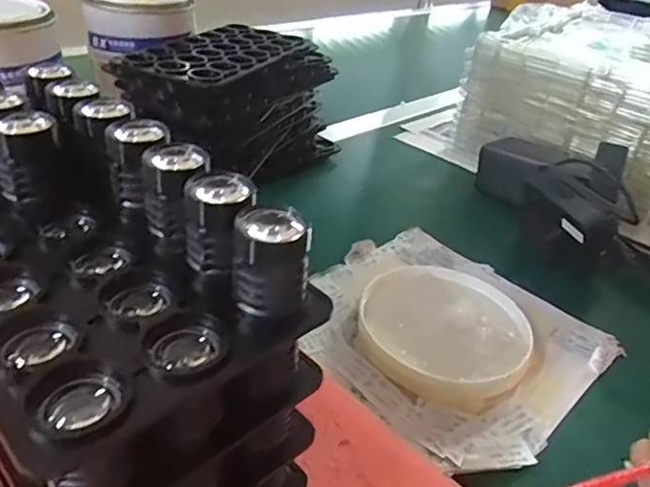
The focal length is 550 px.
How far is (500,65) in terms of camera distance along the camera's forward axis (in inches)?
22.77

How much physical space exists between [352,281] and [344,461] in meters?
0.171

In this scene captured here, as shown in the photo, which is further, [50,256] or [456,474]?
[456,474]

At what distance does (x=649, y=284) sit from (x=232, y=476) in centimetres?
40.8

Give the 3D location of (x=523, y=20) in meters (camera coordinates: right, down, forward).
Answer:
(0.512, -0.575, 1.403)

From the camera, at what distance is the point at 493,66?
58.5cm

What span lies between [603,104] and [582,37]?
0.285 meters

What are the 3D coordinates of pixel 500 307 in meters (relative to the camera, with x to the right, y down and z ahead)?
(0.133, 0.048, 0.411)

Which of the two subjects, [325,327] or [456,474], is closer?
[456,474]

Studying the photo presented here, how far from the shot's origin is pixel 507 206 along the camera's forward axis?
567mm

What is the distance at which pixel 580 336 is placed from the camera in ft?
1.354

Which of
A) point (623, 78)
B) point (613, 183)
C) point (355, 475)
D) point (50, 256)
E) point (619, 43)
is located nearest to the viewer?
point (50, 256)

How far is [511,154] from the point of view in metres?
0.561

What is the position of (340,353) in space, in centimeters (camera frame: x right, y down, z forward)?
(1.0, 7.5, 37.1)

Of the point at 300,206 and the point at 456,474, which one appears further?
the point at 300,206

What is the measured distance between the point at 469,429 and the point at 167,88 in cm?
33.9

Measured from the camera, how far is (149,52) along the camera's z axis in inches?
18.42

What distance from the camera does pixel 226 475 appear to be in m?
0.201

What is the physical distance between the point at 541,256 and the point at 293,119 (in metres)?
0.293

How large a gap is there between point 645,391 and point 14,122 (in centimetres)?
40.0

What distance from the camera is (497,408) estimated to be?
344 mm

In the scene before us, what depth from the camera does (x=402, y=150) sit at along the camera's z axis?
2.214 feet

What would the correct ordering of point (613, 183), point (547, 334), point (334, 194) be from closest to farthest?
point (547, 334), point (613, 183), point (334, 194)
